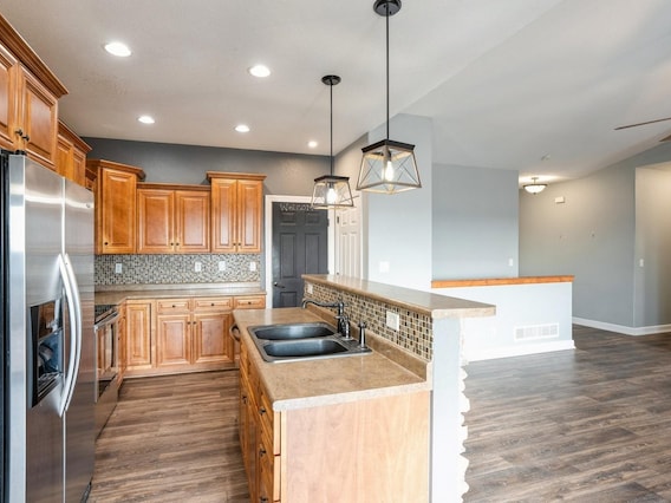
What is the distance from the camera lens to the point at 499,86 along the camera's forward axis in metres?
4.03

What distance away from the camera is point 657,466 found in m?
2.56

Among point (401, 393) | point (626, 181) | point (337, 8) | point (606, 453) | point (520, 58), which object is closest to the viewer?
point (401, 393)

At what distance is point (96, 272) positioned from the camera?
15.1 feet

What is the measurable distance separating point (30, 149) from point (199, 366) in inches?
120

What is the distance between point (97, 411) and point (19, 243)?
1998mm

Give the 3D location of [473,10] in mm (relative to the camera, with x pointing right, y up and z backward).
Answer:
(777, 1364, -2204)

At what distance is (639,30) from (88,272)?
4.69m

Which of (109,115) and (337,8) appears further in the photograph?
(109,115)

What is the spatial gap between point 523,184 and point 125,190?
6.89m

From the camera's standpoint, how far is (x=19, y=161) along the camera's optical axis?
1439mm

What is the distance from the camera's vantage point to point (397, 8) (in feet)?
7.04

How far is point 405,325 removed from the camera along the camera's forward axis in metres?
1.80

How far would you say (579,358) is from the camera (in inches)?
199

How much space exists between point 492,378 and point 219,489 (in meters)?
3.11

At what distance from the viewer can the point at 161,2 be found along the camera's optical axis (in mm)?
2096

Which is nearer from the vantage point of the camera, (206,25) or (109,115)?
(206,25)

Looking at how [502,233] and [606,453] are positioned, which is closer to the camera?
[606,453]

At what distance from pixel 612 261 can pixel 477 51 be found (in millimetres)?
5850

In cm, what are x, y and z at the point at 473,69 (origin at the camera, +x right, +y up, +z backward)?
(128, 170, -364)

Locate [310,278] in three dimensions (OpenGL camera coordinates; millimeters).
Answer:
(-216, -226, -3303)

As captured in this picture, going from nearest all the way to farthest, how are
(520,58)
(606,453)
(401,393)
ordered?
(401,393) < (606,453) < (520,58)

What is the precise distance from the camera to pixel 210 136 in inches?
179
